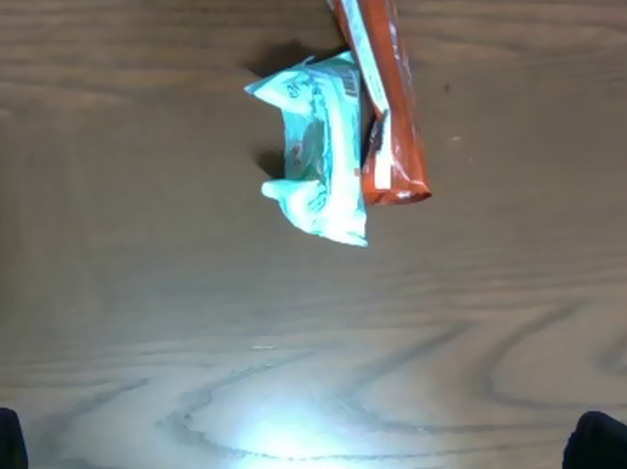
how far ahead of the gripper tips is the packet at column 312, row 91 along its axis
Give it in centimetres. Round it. 27 cm
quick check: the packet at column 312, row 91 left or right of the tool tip Right
